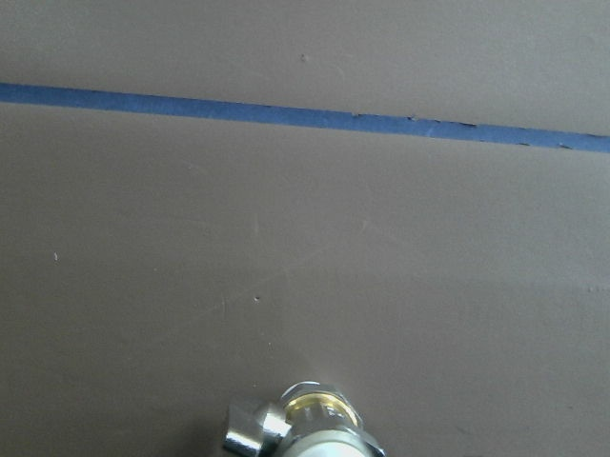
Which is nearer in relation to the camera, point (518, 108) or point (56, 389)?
point (56, 389)

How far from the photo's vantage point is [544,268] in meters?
0.24

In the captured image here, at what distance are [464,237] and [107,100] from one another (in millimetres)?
203

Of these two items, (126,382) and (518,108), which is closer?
(126,382)

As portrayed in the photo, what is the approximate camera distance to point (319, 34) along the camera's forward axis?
244 millimetres

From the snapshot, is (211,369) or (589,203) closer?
(211,369)

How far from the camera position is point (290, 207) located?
234mm

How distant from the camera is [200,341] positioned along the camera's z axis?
0.22 m

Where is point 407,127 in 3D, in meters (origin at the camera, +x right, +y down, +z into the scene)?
(0.056, -0.057, 0.243)

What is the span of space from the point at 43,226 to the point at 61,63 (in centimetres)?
8.5

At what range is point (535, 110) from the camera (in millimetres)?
251

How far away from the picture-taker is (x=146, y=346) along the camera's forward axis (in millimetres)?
221

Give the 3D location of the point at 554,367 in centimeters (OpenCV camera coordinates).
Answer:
(13.4, 7.4, 23.9)

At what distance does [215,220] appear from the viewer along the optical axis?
23.0cm

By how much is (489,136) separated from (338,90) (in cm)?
8.8

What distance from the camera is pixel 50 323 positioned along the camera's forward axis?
0.715 feet

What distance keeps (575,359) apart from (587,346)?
10mm

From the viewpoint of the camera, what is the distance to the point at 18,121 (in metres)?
0.23

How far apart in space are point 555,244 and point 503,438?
0.355 feet

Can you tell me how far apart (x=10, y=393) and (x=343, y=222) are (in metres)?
0.18

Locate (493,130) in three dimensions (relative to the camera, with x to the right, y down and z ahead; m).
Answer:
(0.105, -0.056, 0.248)
